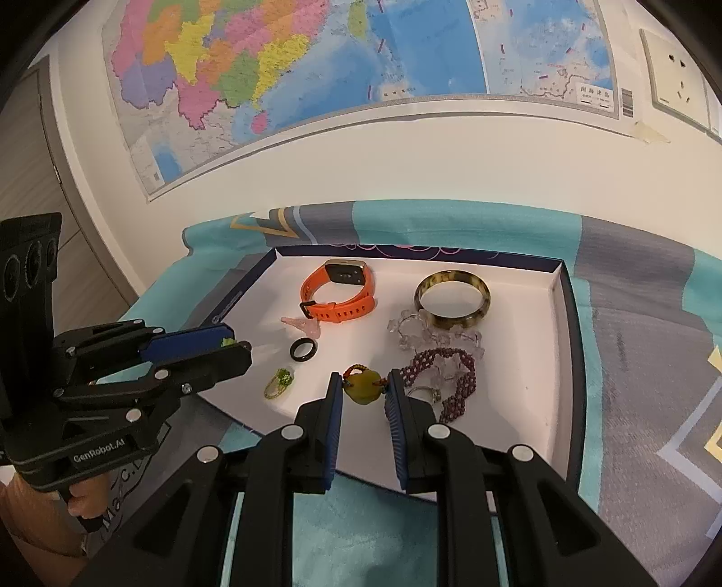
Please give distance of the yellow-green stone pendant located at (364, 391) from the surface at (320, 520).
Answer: Best guess: 8.7 centimeters.
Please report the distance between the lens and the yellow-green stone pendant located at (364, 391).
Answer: Its depth is about 11.9 centimeters.
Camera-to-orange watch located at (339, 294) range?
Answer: The depth is 25.8 centimeters.
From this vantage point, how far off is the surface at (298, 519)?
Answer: The depth is 12.5 centimeters.
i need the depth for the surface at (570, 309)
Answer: Depth: 15.2 centimeters.
